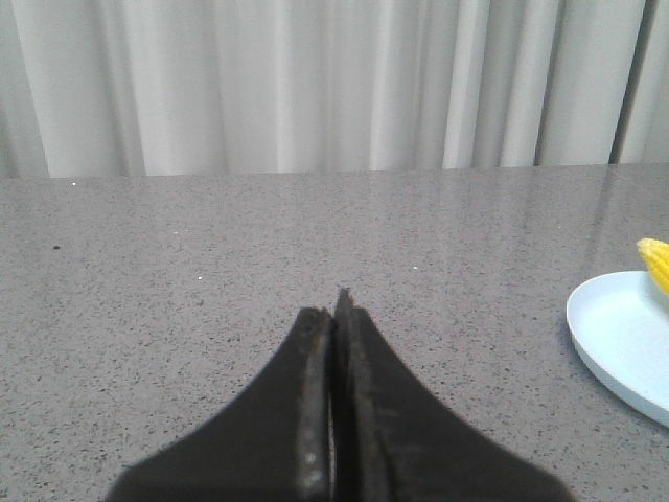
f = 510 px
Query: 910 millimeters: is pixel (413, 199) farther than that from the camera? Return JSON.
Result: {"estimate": false}
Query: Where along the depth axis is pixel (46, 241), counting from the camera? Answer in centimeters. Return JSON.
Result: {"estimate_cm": 52.5}
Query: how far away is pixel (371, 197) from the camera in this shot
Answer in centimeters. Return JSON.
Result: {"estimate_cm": 63.6}
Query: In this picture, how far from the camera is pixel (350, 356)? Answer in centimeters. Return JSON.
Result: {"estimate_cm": 9.6}
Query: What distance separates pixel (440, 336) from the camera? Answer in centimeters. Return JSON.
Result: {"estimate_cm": 38.7}
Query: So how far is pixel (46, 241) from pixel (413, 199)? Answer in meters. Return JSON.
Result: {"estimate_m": 0.407}
